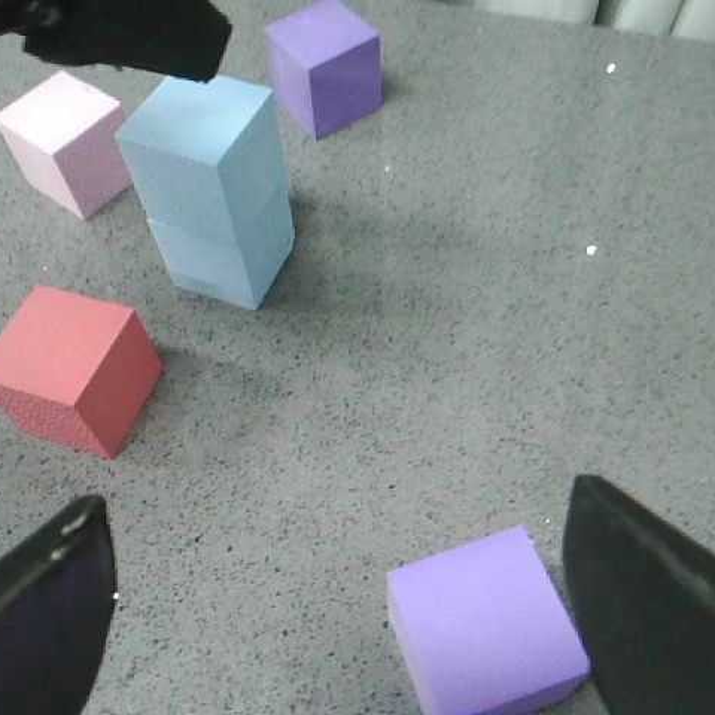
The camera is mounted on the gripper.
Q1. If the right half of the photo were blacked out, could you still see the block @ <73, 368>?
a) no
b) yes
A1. b)

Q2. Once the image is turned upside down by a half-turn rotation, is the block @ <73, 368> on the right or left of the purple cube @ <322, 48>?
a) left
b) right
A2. b)

